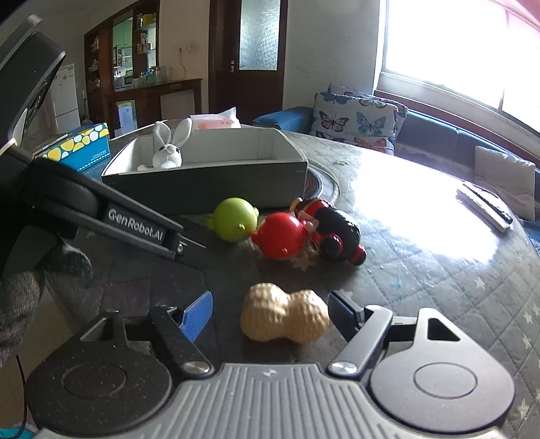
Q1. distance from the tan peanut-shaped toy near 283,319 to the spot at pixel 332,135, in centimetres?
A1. It's about 162.9 cm.

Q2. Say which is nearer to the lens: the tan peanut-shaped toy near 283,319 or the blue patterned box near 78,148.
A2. It looks like the tan peanut-shaped toy is nearer.

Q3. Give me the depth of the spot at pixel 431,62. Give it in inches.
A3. Roughly 66.1 in.

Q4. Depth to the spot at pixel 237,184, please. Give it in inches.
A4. Looks like 12.6 in.

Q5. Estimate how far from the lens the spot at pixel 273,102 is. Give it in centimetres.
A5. Roughly 221.0 cm from the viewpoint.

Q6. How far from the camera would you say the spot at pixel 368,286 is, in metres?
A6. 0.239 m.

